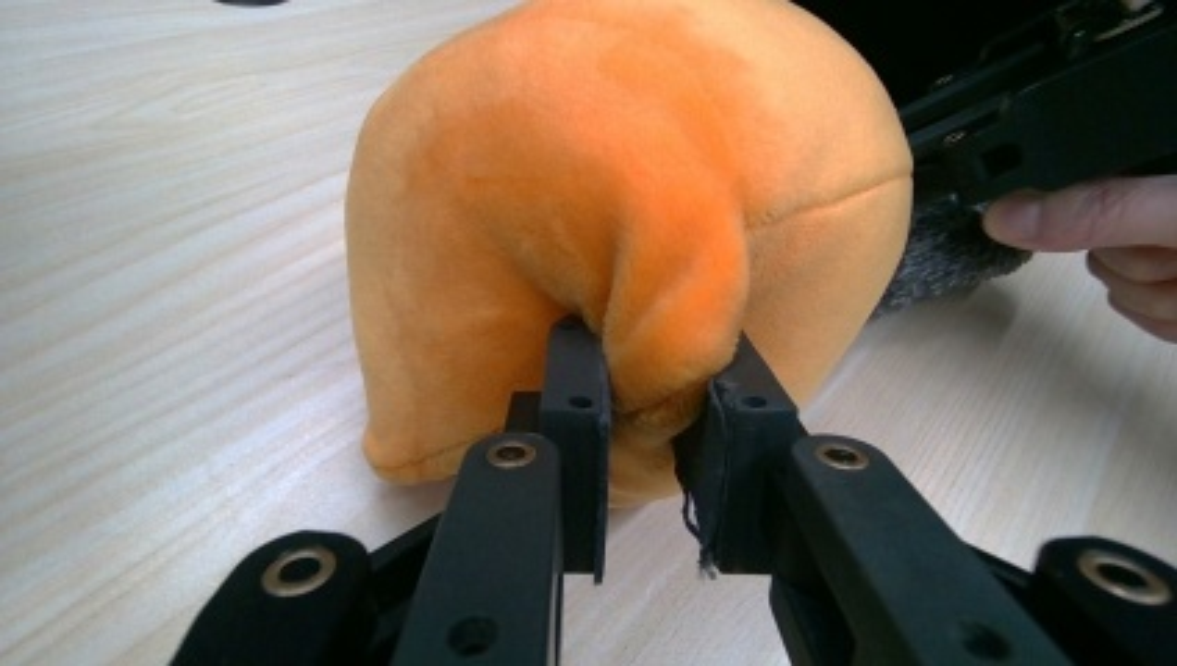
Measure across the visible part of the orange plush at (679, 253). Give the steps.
True span ~ 10.6 cm
Opposite edges: (348, 253), (900, 253)
Span in the image = 900 - 348 = 552 px
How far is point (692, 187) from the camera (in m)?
0.09
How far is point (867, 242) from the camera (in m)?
0.11
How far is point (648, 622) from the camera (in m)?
0.15
